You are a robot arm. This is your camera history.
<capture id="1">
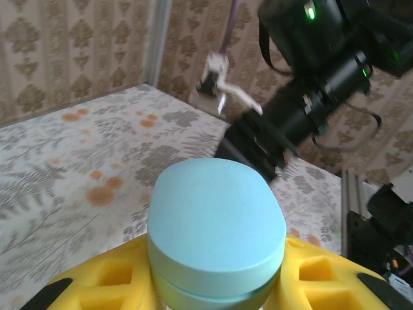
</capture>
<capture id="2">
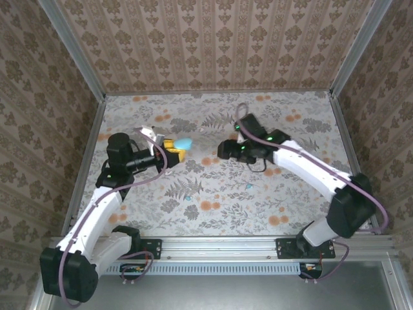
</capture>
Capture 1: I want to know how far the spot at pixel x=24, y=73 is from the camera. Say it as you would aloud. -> twenty-one inches
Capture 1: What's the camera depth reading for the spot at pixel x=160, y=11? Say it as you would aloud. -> thirty-one inches
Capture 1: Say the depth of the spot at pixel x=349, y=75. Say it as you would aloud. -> nine inches
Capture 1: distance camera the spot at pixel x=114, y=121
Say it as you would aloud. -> twenty-five inches
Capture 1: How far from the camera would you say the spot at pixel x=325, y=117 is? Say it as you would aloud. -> ten inches
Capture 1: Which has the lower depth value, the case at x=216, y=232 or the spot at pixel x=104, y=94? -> the case at x=216, y=232
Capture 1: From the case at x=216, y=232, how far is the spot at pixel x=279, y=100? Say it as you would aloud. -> eight inches
